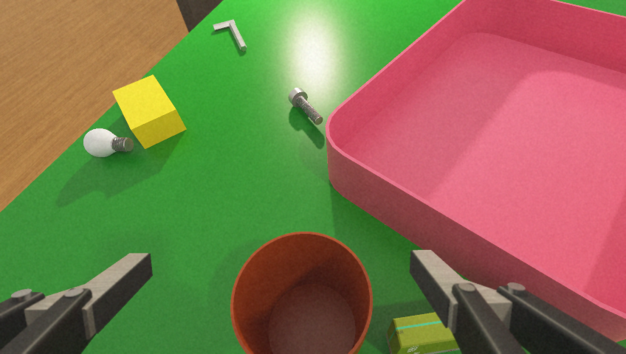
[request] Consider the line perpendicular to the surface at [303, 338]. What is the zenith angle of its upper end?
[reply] Roughly 0 degrees.
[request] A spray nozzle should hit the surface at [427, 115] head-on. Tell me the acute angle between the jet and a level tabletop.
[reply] Roughly 90 degrees.
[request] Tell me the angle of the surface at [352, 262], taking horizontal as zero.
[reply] Roughly 89 degrees.
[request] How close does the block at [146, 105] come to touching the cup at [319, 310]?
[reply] Roughly 204 mm.
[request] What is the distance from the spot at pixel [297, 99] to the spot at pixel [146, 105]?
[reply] Roughly 153 mm.
